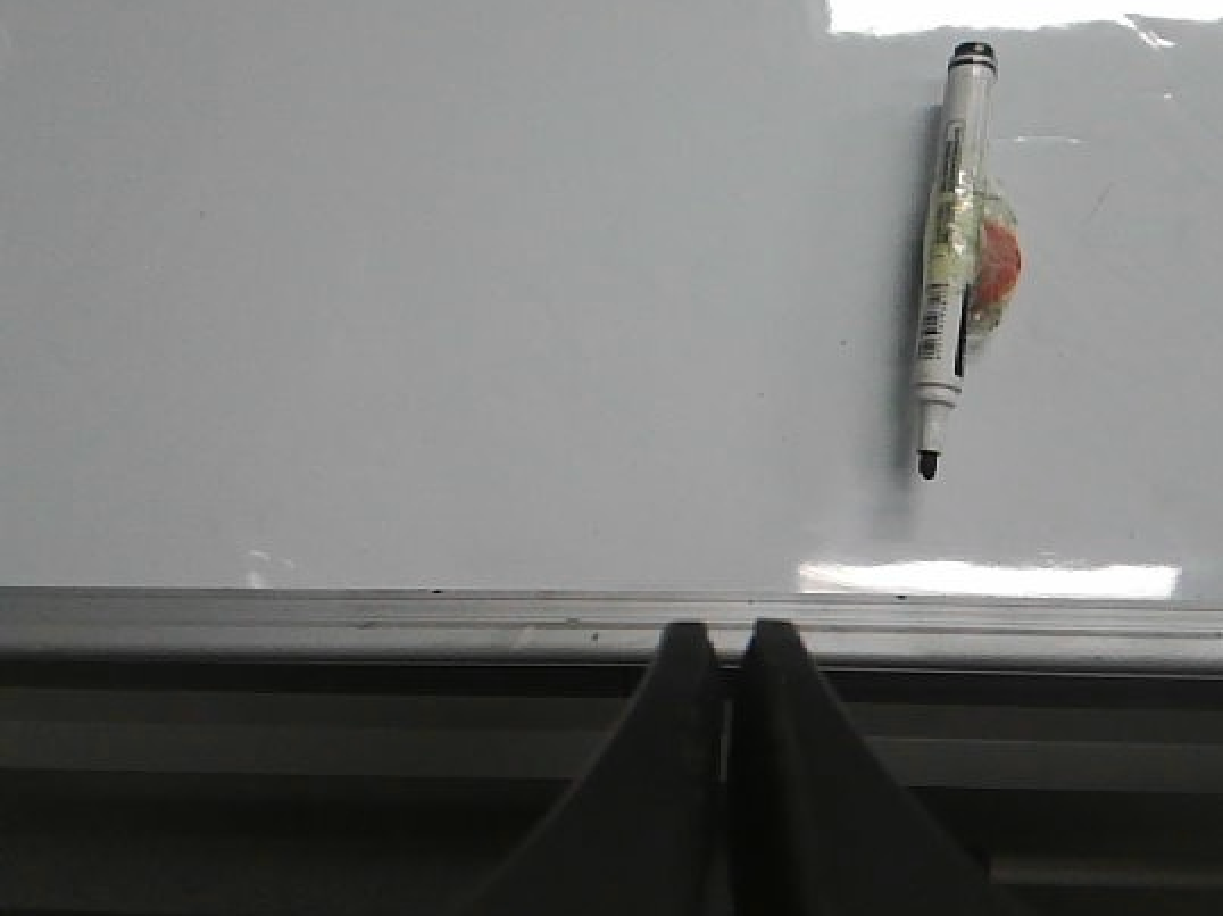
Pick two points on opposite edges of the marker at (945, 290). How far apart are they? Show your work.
True span ≈ 13.3 cm
Endpoints: (925, 478), (973, 44)
Apparent span = √((973 − 925)² + (478 − 44)²) = 437 px
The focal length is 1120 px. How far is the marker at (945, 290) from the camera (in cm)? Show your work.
Distance from the camera = focal length × true span / apparent span = 1120 × 13.3 / 437 = 34.1 cm
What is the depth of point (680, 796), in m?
0.080
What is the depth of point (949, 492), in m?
0.336
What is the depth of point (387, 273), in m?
0.351
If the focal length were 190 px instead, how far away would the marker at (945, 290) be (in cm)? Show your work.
Distance from the camera = focal length × true span / apparent span = 190 × 13.3 / 437 = 5.8 cm
